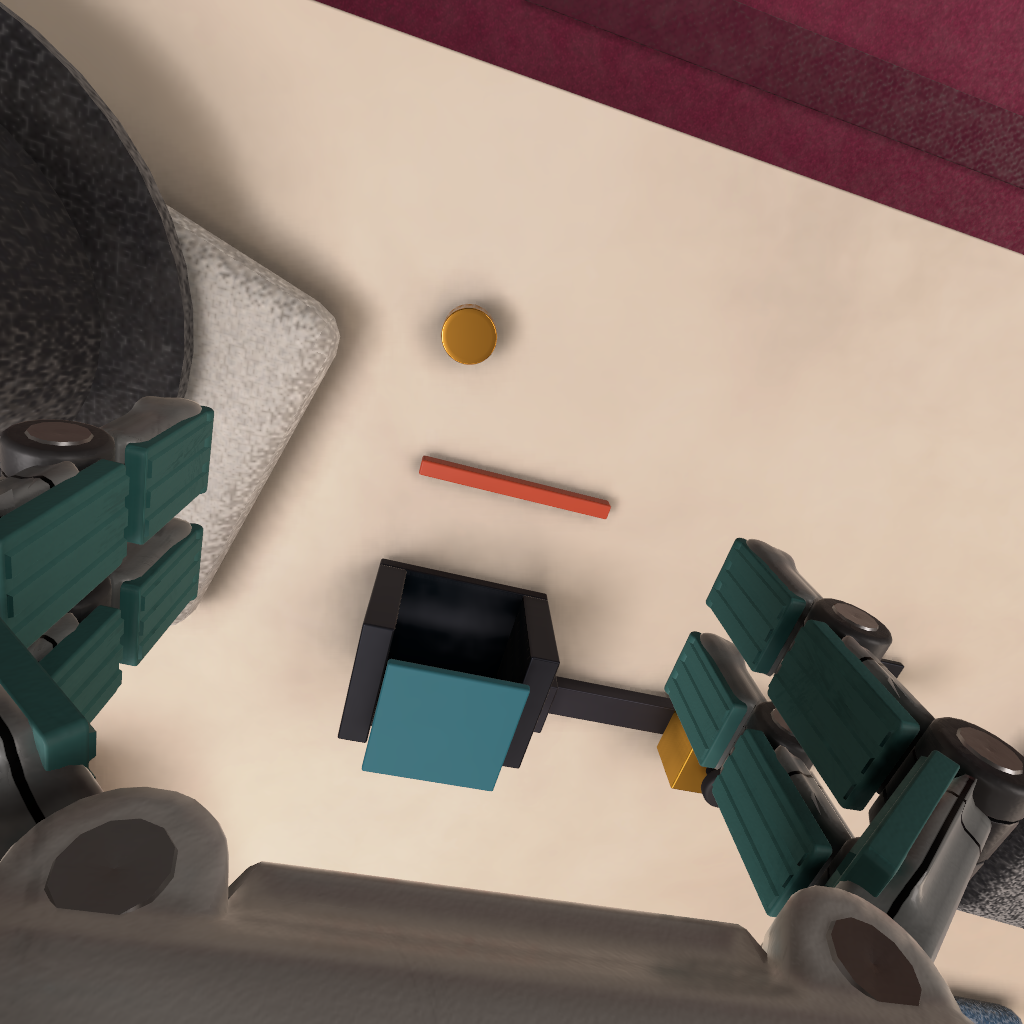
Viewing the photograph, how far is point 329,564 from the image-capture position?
567 mm

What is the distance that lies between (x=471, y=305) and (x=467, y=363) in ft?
0.15

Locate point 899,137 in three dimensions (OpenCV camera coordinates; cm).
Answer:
(70.0, -67.7, 111.5)

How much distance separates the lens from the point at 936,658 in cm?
65.2

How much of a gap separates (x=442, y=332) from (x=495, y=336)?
0.130ft

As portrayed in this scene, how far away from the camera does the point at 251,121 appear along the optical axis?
42.2cm

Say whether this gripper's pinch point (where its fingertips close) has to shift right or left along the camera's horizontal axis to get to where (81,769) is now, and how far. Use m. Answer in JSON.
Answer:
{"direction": "left", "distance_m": 0.028}

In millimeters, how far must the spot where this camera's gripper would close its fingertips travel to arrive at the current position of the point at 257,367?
354

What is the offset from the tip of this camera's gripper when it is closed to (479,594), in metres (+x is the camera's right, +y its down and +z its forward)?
(-0.020, 0.064, 0.427)

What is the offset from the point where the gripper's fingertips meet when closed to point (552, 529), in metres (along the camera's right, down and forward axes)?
(0.048, 0.003, 0.416)

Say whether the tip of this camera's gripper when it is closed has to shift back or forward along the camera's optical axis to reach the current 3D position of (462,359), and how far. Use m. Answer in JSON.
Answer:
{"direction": "forward", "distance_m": 0.322}

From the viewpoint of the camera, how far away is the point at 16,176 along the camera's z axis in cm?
35.3

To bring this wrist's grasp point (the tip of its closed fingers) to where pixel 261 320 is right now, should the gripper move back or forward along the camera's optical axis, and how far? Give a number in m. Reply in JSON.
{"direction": "forward", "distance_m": 0.276}

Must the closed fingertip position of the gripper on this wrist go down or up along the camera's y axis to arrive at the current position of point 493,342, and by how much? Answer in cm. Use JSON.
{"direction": "up", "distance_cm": 14.1}

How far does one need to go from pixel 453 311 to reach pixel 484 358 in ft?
0.14

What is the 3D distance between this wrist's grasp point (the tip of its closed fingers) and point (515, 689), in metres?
0.34

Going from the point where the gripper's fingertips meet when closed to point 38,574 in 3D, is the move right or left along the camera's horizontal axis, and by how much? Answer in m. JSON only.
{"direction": "left", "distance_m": 0.052}

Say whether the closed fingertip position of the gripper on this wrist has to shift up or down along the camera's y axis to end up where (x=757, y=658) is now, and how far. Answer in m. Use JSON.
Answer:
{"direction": "down", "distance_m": 0.018}

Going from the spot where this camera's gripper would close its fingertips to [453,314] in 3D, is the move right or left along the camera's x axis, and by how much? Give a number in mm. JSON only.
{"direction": "left", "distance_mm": 33}

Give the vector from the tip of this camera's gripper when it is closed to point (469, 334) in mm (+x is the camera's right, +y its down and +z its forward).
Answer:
(-21, -146, 315)
